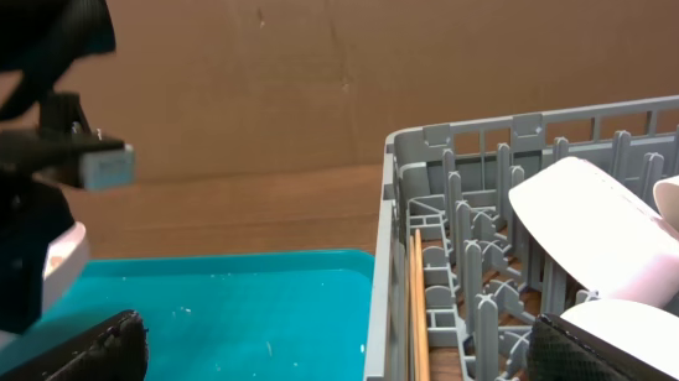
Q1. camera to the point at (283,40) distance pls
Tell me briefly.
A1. About 57.3 cm.

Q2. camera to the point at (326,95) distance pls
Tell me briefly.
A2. About 60.1 cm.

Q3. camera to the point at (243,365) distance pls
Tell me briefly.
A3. About 31.9 cm.

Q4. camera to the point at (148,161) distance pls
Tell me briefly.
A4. About 72.2 cm.

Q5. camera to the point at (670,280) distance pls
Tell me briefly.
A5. About 22.7 cm.

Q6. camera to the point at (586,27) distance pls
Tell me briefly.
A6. About 50.1 cm.

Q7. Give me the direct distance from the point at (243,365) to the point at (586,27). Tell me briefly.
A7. Around 54.8 cm, point to point.

